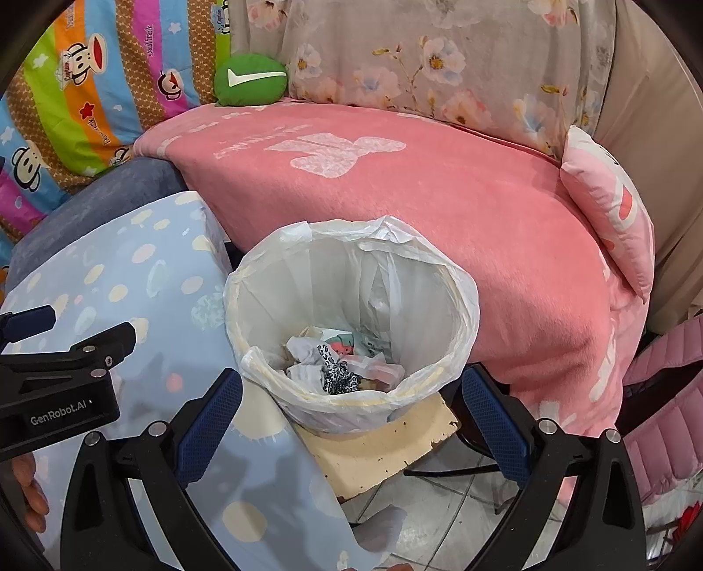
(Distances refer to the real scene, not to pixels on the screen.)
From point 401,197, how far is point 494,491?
100.6cm

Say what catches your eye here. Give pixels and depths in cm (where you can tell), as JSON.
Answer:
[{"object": "pink blanket", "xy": [440, 185], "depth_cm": 41.4}, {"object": "pink pillow", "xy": [611, 207]}, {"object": "beige board", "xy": [382, 453], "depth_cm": 38.6}, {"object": "green cushion", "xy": [251, 79], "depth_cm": 86.1}, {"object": "white plastic bag", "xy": [457, 303], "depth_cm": 27.2}]

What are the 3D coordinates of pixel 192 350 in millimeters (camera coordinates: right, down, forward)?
(-157, 54, 228)

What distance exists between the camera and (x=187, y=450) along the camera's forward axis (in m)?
0.06

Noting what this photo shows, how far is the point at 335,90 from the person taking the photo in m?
0.90

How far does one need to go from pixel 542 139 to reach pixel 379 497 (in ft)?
4.15

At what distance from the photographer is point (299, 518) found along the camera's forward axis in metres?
0.14

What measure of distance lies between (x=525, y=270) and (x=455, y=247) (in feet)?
0.31

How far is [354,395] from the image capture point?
0.654 ft

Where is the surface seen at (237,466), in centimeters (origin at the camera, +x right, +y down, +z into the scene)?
(-8.9, 13.2, 16.5)

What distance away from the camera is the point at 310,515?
14.7 cm

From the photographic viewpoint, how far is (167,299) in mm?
268

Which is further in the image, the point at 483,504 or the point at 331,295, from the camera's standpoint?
the point at 483,504

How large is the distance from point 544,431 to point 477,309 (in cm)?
20.3

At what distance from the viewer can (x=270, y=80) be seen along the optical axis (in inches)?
35.28

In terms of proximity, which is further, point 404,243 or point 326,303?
point 326,303

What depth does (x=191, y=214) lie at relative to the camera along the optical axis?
0.40 meters

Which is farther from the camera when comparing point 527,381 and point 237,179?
point 237,179
